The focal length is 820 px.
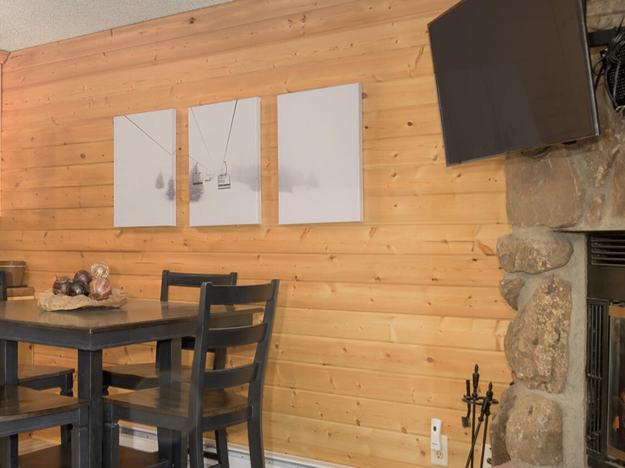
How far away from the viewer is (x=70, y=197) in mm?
4652

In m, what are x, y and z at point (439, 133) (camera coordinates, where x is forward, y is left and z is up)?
(3.55, -0.49, 0.40)

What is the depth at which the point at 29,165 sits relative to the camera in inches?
192

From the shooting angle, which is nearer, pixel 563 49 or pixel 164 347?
pixel 563 49

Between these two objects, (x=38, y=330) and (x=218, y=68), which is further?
(x=218, y=68)

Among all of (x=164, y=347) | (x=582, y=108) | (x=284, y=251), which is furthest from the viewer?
(x=284, y=251)

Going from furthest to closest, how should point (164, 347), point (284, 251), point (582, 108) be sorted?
point (284, 251), point (164, 347), point (582, 108)

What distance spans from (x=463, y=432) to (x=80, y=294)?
165 cm

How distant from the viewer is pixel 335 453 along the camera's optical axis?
12.3 ft

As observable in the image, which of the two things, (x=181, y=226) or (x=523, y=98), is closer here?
(x=523, y=98)

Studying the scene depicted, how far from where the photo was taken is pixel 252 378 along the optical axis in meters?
2.95

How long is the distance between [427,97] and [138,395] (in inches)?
67.0

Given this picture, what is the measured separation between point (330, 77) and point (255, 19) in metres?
0.54

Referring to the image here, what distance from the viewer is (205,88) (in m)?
4.19

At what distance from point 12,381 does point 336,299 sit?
1.51 metres

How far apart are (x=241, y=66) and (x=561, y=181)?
183cm

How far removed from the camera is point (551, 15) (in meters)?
2.54

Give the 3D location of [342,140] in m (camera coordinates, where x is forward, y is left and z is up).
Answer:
(3.76, -0.11, 0.40)

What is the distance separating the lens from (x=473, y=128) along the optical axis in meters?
3.05

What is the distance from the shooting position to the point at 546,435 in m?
2.79

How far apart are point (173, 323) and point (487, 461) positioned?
4.44ft

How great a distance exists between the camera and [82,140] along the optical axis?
15.1ft

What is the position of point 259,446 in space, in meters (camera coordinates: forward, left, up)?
(3.00, 0.20, -0.79)
